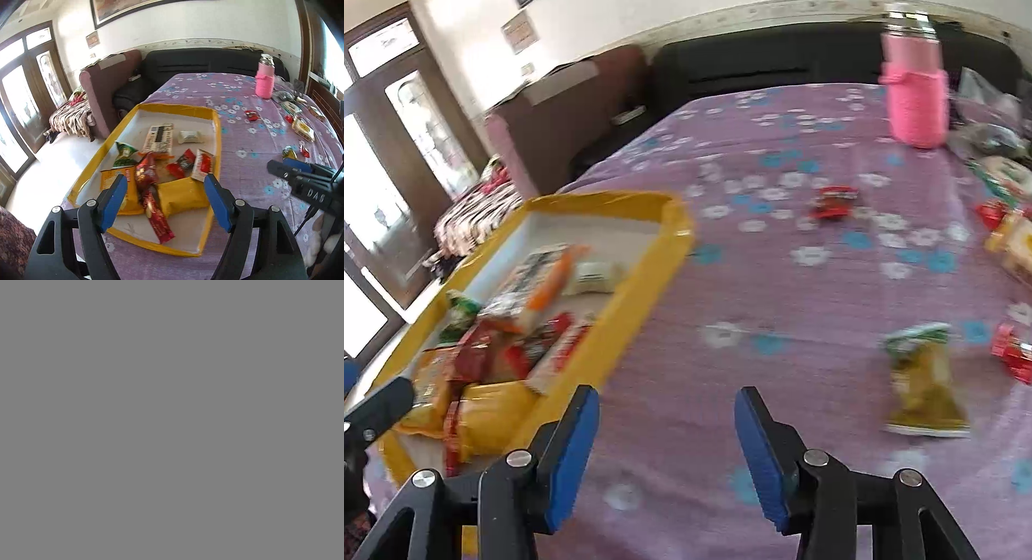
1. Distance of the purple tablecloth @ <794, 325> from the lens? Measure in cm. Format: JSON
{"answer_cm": 21.3}
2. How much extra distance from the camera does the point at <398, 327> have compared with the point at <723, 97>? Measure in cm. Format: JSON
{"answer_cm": 143.7}
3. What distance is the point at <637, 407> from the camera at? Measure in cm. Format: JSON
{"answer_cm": 19.9}
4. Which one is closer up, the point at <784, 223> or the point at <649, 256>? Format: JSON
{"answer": "point at <649, 256>"}
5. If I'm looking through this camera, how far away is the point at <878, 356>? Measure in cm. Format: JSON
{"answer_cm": 17.8}
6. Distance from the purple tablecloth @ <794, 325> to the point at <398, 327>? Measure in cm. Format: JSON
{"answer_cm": 314.8}
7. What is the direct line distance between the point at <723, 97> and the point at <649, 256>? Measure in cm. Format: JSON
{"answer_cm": 56.2}
